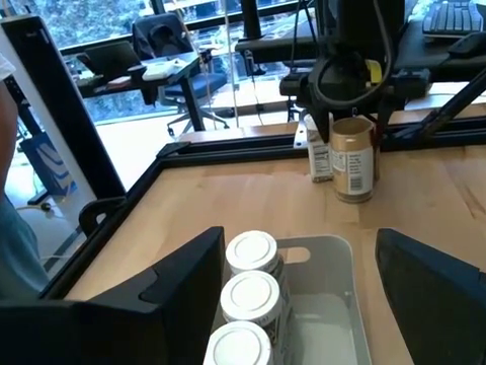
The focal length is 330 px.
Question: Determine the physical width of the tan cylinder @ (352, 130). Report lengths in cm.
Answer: 5.6 cm

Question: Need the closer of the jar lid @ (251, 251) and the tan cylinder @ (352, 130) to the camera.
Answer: The jar lid

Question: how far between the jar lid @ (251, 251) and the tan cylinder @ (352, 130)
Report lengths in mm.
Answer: 254 mm

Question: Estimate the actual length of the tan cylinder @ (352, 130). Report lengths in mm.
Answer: 120 mm

